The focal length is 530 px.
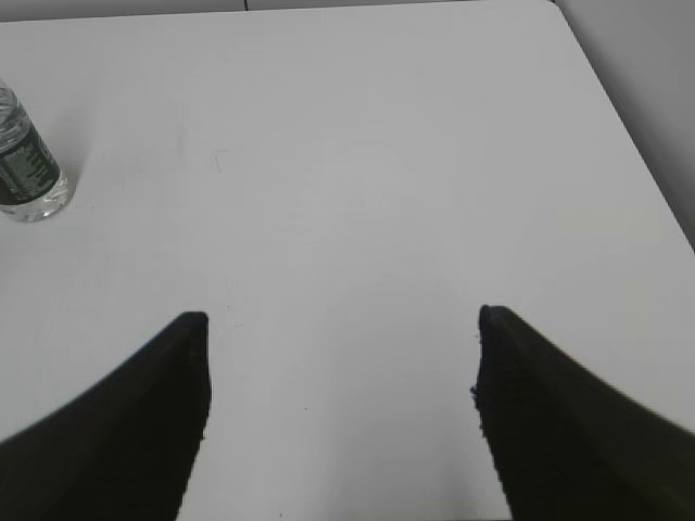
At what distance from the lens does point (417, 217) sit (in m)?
0.462

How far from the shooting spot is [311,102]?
559 millimetres

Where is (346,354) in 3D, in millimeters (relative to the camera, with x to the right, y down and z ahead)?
(-2, 82, 383)

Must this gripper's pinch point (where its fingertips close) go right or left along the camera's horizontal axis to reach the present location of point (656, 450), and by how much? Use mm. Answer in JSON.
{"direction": "right", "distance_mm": 40}

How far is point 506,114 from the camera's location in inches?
21.40

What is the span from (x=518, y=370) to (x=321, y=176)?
410 millimetres

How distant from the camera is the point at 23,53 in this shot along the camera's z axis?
0.612m

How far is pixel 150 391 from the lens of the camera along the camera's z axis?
8.8 centimetres

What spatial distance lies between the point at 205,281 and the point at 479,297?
215 millimetres

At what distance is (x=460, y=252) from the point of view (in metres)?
0.439

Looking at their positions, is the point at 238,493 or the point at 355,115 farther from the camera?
the point at 355,115

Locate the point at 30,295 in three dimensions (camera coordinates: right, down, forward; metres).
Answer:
(-0.247, 0.043, 0.417)

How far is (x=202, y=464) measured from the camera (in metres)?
0.339

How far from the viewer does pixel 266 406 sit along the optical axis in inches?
14.22

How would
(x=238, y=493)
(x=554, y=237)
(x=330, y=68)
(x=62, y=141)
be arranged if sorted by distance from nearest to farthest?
(x=238, y=493) → (x=554, y=237) → (x=62, y=141) → (x=330, y=68)

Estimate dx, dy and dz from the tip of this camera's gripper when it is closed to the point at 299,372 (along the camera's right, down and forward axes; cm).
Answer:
(-3.5, 6.8, 25.4)

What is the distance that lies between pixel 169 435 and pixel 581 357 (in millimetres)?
350

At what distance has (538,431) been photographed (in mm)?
89

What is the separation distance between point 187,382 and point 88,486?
0.123ft

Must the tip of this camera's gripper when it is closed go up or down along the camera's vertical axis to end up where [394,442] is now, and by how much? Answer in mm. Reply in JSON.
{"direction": "down", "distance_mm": 105}

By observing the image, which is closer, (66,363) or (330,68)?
(66,363)

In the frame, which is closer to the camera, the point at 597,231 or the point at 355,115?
the point at 597,231

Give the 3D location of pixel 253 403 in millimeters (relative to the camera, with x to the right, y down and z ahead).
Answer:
(-65, 110, 362)

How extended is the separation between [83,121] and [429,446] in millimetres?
455

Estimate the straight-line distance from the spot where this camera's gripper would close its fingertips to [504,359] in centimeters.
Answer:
3.6

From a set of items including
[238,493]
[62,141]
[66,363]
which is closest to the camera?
[238,493]

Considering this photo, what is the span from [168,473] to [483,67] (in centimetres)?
57.6
